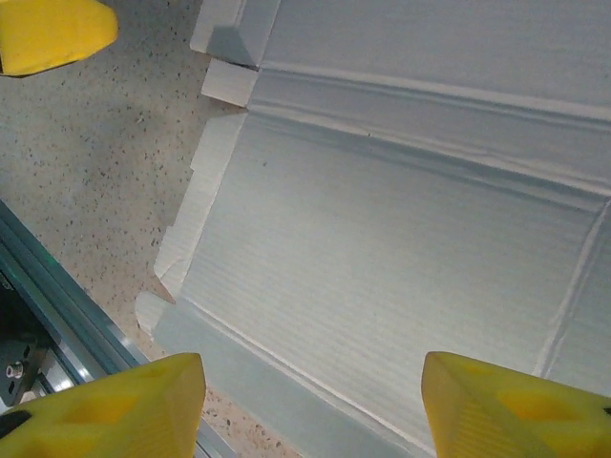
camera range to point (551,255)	14.9cm
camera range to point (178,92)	26.8cm
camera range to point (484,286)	15.9cm
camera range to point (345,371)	18.4cm
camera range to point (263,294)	21.2cm
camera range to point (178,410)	7.7cm
